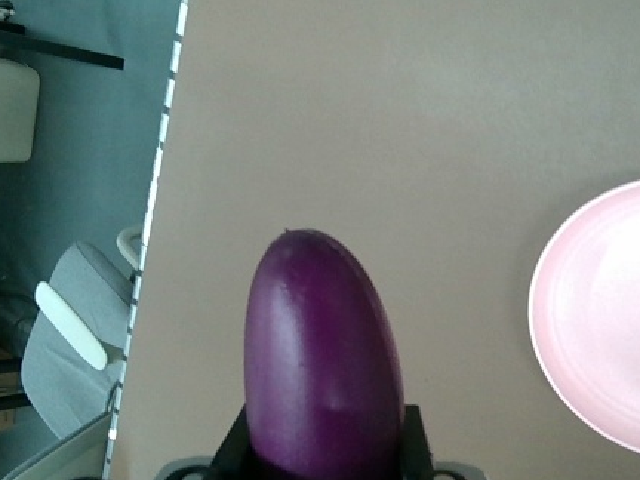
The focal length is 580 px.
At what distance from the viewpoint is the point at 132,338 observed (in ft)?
2.381

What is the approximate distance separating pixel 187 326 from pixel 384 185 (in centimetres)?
30.0

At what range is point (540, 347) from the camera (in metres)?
0.420

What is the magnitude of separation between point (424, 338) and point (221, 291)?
24.0 centimetres

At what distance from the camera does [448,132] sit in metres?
0.474

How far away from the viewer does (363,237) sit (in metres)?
0.529

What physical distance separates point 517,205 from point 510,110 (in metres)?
0.075

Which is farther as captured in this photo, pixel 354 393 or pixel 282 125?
pixel 282 125

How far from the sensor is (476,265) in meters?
0.470

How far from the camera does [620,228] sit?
15.59 inches

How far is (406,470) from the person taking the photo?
0.407 ft

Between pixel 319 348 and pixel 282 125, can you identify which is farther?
pixel 282 125

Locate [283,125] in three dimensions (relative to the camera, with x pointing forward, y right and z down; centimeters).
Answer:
(56.7, -3.4, -11.2)

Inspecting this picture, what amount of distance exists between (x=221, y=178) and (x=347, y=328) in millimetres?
515

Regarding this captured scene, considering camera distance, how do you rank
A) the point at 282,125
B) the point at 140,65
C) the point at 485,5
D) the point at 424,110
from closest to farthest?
the point at 485,5 → the point at 424,110 → the point at 282,125 → the point at 140,65

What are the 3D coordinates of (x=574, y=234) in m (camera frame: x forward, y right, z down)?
(0.405, 0.186, -0.004)

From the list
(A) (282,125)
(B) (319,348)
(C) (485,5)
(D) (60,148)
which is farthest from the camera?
(D) (60,148)

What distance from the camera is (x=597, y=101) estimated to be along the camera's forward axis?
406 mm

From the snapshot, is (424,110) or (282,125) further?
(282,125)

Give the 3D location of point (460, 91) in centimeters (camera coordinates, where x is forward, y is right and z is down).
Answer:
(46.5, 11.6, -12.3)

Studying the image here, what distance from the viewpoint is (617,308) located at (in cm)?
40.2

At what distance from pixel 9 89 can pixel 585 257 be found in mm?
2217

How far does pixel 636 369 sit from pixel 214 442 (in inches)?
18.14
